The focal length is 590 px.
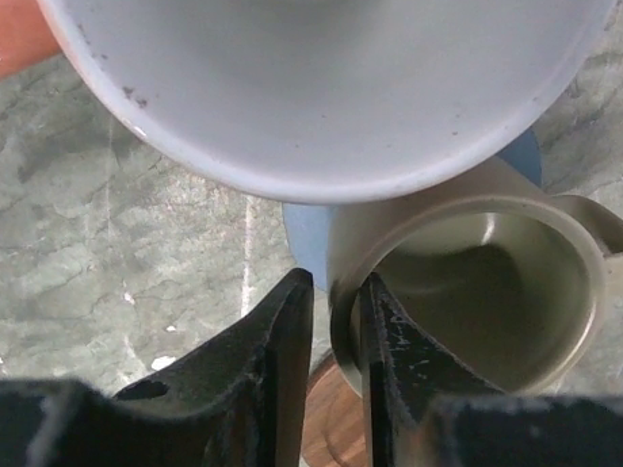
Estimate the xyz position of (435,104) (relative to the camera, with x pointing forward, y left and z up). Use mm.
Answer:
(85, -19, 19)

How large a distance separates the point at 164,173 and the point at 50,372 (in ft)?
0.280

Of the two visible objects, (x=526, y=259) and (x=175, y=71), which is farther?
(x=526, y=259)

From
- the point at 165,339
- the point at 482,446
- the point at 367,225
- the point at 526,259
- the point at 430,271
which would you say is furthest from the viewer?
the point at 165,339

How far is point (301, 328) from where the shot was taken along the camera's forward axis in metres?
0.125

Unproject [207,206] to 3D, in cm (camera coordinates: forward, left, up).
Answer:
(17.9, 3.1, 0.8)

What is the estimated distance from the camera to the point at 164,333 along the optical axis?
202mm

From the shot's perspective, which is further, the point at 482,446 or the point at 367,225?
the point at 367,225

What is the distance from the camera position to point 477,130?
0.251 ft

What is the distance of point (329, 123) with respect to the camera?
0.085 metres

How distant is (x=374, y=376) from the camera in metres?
0.083

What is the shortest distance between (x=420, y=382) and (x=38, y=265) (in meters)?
0.145

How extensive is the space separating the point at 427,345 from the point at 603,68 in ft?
0.391

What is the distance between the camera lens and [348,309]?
0.132m

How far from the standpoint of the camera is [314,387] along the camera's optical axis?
21.0cm

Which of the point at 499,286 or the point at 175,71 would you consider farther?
the point at 499,286

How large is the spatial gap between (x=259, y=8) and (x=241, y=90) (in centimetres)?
5.1

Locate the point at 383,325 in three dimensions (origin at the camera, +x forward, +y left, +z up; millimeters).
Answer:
(103, -13, -16)

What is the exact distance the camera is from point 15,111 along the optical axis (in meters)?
0.161

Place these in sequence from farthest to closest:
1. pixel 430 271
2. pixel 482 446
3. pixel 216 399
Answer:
pixel 430 271
pixel 216 399
pixel 482 446

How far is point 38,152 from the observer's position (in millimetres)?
167

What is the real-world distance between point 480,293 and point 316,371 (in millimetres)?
70

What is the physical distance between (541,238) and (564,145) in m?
0.047
